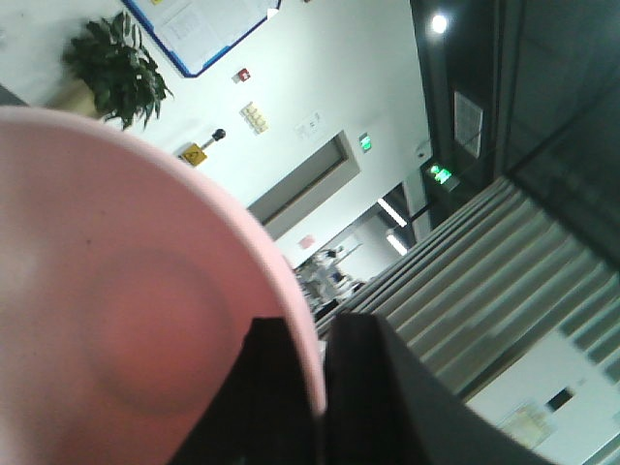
Taking depth into account, point (131, 376) and point (291, 356) are 3.4 inches apart.
Of point (131, 376) and point (47, 56), the more distant from the viewpoint is point (47, 56).
Of the pair point (69, 371) and point (349, 358), the one farther out is point (69, 371).
From the look of it, point (430, 418) is 2.9 inches from the camera.
The camera depth at point (339, 425) is 3.1 inches.
Point (291, 356) sits 3.7 inches from the camera.
Point (349, 358) lies at a distance from point (69, 371) of about 4.1 inches.
